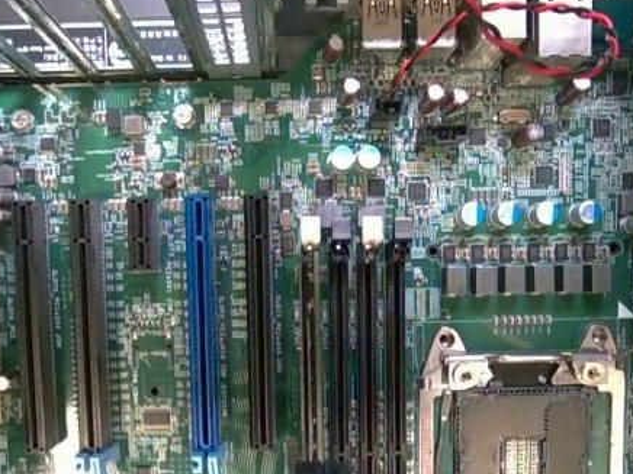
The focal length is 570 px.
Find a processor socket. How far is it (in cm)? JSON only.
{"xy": [526, 451], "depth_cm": 21.2}
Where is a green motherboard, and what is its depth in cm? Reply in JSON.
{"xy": [163, 358], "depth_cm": 21.2}
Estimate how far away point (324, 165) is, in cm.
20.7
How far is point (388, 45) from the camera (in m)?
0.188
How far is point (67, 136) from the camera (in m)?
0.206
